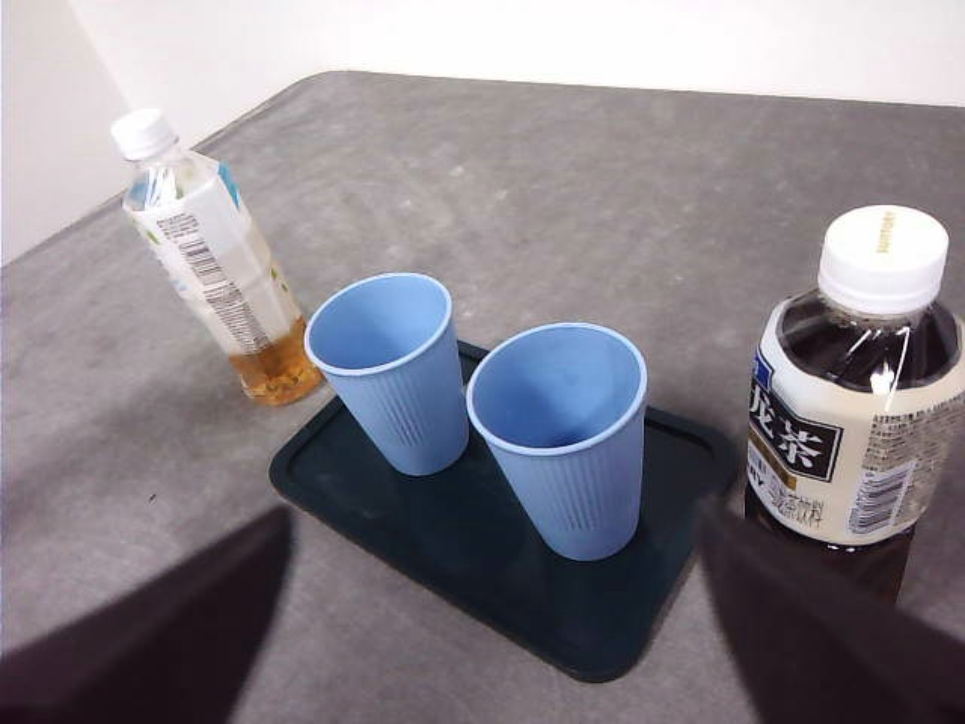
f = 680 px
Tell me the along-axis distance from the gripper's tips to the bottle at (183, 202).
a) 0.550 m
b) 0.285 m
b

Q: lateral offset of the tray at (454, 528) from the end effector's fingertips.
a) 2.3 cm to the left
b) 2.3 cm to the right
a

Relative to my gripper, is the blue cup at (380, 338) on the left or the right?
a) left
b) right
a

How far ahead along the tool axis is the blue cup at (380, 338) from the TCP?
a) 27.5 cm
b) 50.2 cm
a

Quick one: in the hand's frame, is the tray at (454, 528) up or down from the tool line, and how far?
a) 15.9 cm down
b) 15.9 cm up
a

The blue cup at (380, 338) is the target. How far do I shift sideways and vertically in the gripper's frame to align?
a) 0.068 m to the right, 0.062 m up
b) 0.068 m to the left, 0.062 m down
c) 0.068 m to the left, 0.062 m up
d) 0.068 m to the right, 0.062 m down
b

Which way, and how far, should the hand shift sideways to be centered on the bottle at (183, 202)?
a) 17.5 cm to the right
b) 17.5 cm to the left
b

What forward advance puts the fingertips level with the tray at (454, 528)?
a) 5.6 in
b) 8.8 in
b

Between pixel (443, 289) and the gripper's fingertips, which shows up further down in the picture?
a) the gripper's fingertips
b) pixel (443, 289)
a

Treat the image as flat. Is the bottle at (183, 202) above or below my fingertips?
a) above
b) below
a

